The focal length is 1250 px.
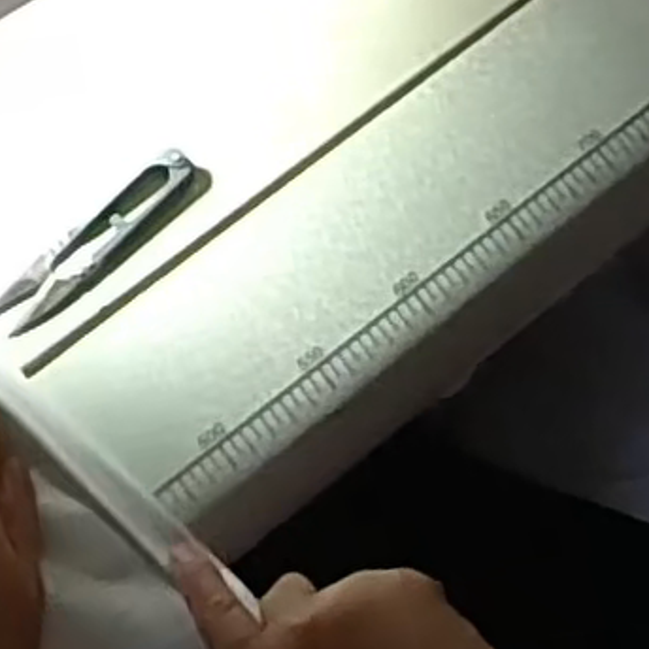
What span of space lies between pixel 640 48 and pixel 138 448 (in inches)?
11.13

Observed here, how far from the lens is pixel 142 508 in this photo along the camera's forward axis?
515 mm

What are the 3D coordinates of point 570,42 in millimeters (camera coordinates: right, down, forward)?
(111, -127, 555)

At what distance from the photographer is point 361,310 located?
52.8 cm

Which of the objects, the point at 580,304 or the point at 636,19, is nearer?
the point at 636,19

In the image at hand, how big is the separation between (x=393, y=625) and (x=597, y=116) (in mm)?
245

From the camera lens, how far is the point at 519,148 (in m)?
0.540

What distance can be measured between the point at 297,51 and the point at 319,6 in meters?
0.022

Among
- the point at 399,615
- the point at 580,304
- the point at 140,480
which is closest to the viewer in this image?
the point at 399,615

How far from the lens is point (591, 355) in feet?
4.460

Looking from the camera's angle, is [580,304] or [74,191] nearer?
[74,191]

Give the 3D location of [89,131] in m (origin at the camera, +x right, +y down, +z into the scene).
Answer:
(-0.104, -0.086, 0.564)

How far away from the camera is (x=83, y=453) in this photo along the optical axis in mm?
520

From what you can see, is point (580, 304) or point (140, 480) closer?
point (140, 480)

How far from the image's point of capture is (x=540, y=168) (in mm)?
538

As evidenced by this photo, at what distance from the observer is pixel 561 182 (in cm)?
53.8

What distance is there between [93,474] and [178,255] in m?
0.098

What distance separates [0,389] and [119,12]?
171 mm

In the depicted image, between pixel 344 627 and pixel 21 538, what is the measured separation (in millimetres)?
133

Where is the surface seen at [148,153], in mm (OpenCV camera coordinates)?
(-78, -76, 562)

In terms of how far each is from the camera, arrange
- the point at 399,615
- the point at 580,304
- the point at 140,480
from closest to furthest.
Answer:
the point at 399,615 → the point at 140,480 → the point at 580,304

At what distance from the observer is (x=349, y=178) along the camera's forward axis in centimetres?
54.7

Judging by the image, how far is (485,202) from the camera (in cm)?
53.5
